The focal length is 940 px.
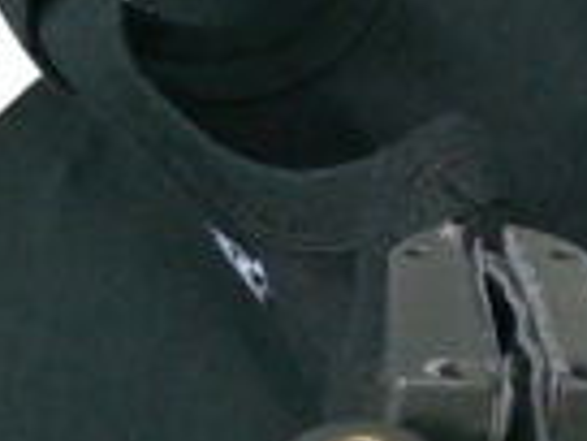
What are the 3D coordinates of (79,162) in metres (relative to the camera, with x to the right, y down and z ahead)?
(-0.069, -0.019, 0.318)

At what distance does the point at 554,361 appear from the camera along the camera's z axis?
0.260ft

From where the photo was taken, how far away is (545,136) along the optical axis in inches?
9.33

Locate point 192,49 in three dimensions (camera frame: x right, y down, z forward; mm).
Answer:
(-33, -57, 319)

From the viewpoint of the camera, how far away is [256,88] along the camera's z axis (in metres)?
0.295

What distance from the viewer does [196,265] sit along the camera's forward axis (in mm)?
270

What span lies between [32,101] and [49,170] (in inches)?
1.58

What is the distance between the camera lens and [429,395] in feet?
0.254

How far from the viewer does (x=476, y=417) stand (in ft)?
0.254

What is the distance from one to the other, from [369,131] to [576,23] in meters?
0.064

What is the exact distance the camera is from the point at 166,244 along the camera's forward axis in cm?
28.0

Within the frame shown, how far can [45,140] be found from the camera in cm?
33.4

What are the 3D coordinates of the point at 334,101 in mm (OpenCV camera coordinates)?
(13, -35, 279)

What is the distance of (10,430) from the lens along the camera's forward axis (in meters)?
0.272
